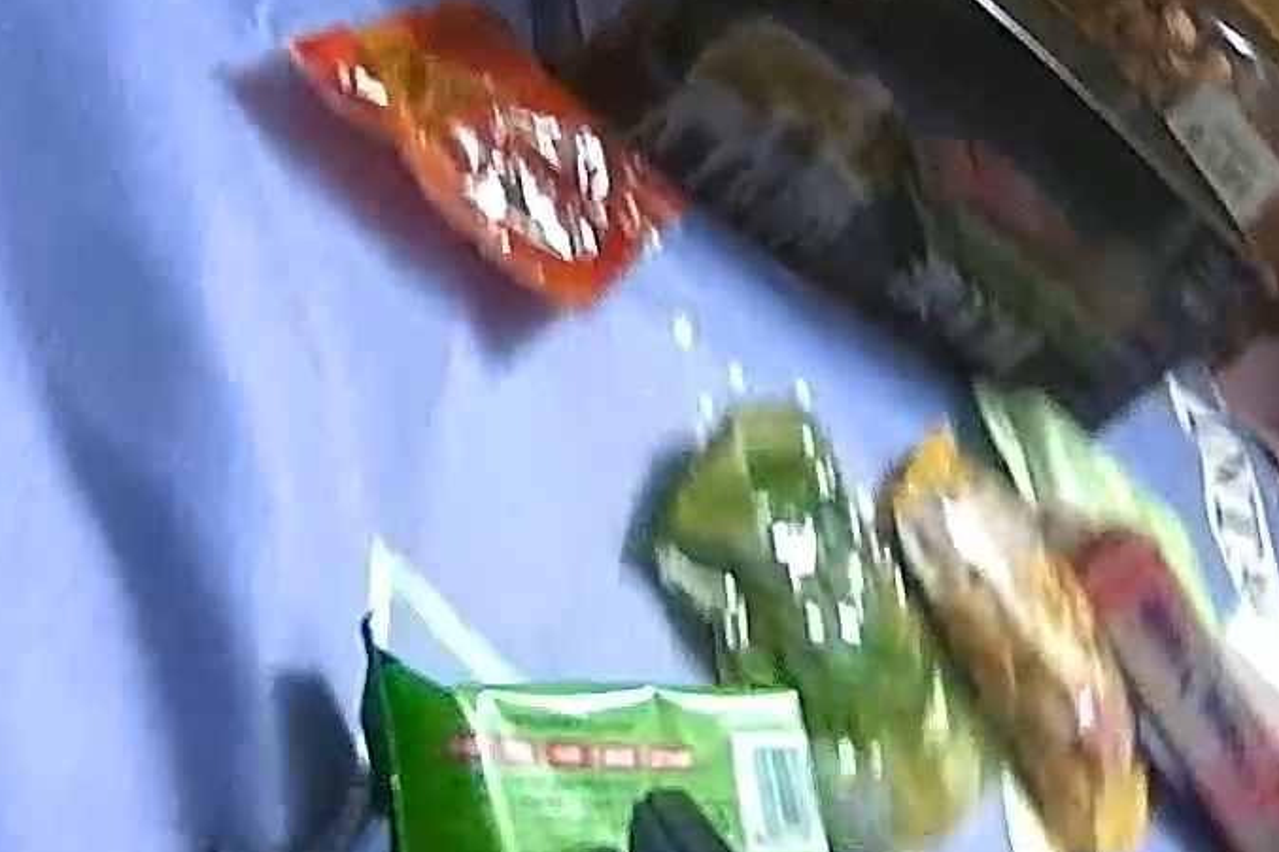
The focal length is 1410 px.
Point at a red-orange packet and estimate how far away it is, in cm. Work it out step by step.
Location: (494, 150)
Edge pixels: (372, 20), (625, 276)
Size in pixels = sqrt((625 - 372)^2 + (276 - 20)^2) = 360 px
True size ≈ 6.9 cm
Distance from the camera = focal length * true size / size in pixels = 1410 * 6.9 / 360 = 27.0 cm
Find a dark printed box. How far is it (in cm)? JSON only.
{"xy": [900, 112], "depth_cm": 30.4}
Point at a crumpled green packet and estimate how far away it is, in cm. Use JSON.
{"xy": [805, 603], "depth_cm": 23.1}
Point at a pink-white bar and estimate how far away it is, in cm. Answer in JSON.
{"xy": [1221, 716], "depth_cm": 29.6}
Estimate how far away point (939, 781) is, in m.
0.243
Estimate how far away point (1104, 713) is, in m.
0.270
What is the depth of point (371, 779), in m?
0.156
